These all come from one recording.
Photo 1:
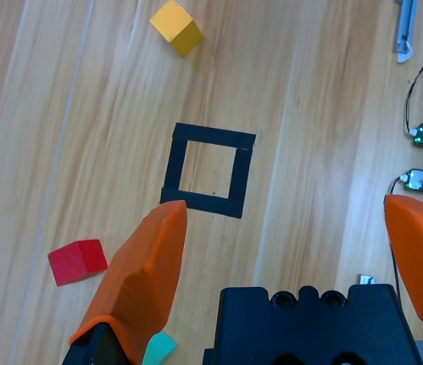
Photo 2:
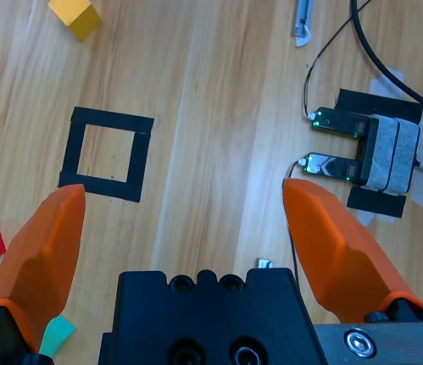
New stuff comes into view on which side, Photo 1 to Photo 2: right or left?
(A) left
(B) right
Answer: B
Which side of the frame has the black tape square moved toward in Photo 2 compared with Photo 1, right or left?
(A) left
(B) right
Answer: A
